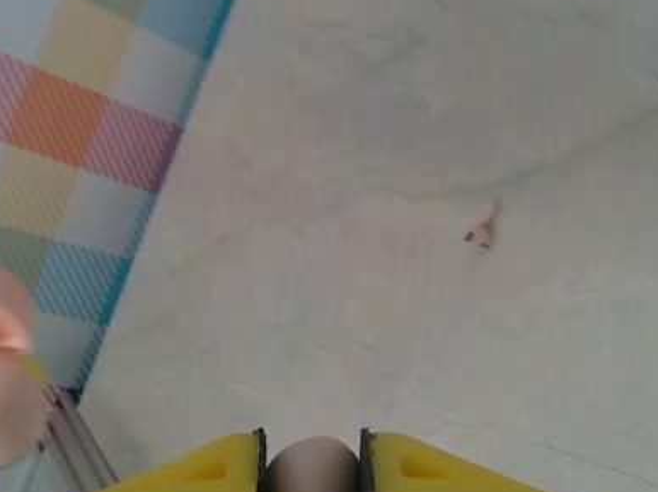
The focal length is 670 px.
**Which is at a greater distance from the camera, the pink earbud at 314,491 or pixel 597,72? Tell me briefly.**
Pixel 597,72, I'd say.

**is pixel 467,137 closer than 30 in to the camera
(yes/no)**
Yes

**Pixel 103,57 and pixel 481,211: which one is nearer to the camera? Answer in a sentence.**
Pixel 481,211 is nearer the lens.

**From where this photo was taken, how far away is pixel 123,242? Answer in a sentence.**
Pixel 123,242 sits about 31.7 in away.

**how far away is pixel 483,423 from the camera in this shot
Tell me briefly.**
Roughly 14.7 in from the viewpoint.

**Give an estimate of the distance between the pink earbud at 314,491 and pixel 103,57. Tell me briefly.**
About 29.0 in.

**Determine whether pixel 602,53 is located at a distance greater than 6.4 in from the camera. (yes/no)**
Yes

